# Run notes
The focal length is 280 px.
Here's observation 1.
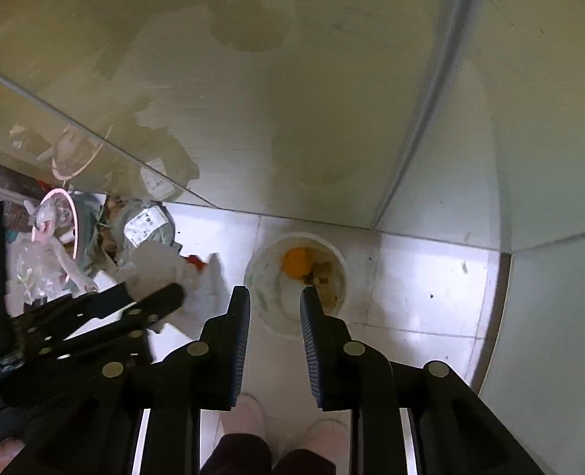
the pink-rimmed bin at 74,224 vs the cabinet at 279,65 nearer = cabinet
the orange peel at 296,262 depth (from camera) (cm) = 56.5
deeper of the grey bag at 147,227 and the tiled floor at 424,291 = grey bag
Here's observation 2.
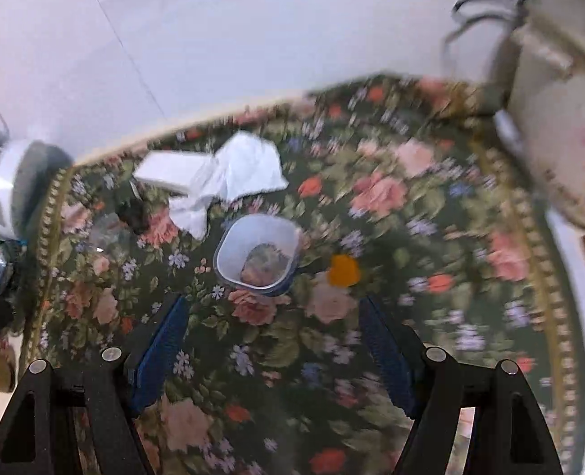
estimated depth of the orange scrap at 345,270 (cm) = 24.9
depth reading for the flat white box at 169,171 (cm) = 32.3
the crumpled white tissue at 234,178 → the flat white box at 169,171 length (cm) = 9.7
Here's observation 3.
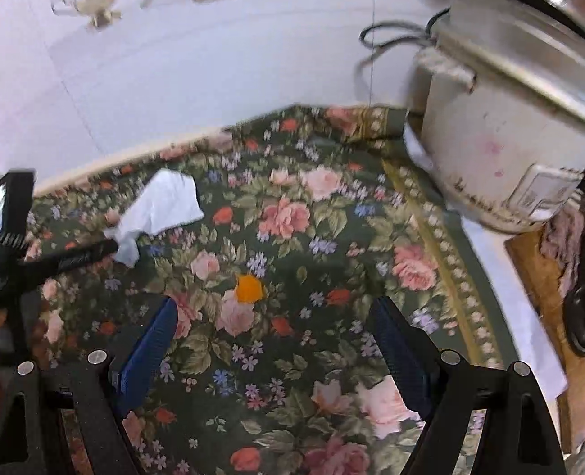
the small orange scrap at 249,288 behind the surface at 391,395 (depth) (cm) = 7.0
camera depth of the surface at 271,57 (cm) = 30.2
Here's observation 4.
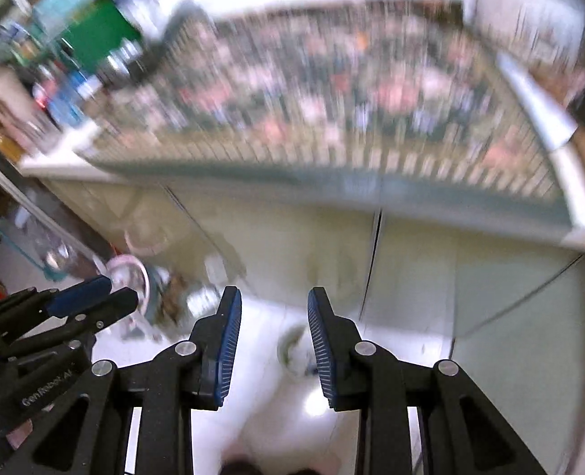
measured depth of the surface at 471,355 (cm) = 58.5
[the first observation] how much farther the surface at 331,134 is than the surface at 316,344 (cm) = 10.9
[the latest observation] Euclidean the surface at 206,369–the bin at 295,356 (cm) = 84.3
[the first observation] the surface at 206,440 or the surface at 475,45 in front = surface at 475,45
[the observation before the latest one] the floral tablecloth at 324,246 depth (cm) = 29.9
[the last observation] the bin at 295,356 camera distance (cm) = 83.8
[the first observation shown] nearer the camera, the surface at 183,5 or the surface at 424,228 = surface at 183,5
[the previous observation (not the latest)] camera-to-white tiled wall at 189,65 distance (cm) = 28.7
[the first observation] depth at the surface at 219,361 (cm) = 7.6
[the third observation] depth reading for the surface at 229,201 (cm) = 34.8
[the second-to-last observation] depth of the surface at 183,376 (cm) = 22.7
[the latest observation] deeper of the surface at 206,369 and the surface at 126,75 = surface at 126,75
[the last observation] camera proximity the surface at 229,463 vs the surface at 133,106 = surface at 133,106
